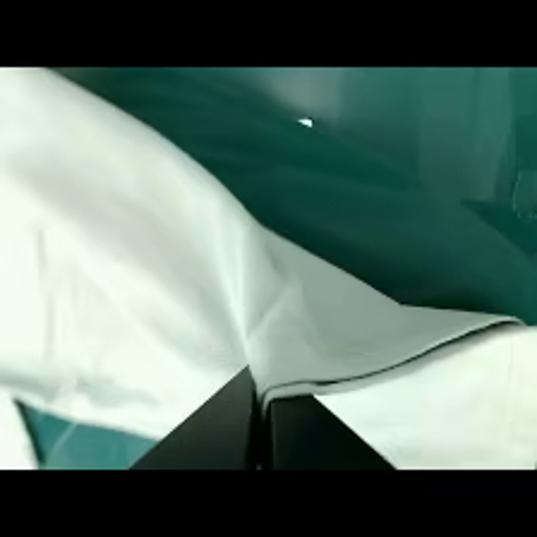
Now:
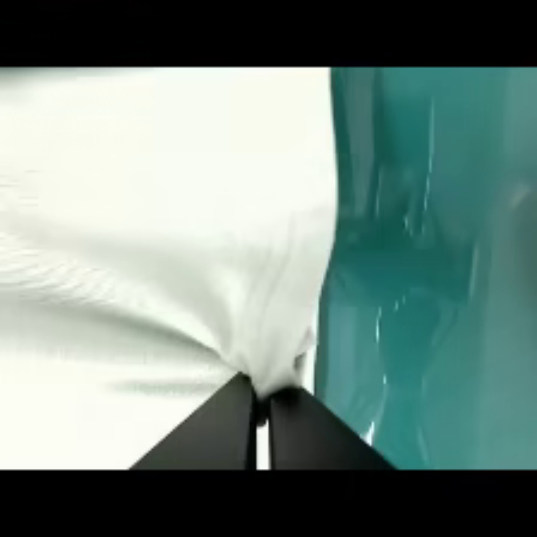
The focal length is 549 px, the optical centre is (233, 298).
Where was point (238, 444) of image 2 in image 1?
on the gripper
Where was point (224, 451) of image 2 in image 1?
on the gripper
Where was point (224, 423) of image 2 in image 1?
on the gripper
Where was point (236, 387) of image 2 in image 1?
on the gripper
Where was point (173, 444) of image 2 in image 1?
on the gripper
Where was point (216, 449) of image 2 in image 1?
on the gripper
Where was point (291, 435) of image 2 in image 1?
on the gripper
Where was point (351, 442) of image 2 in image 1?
on the gripper
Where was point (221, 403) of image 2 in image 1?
on the gripper
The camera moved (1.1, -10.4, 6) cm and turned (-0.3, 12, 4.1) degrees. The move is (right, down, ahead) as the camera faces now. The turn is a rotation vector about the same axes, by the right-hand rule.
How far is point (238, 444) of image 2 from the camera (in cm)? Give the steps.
Same point in image 1: it moves with the camera, so can't triangulate
Depth ≈ 11.8 cm
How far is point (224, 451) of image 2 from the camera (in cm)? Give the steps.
Same point in image 1: it moves with the camera, so can't triangulate
Depth ≈ 11.1 cm
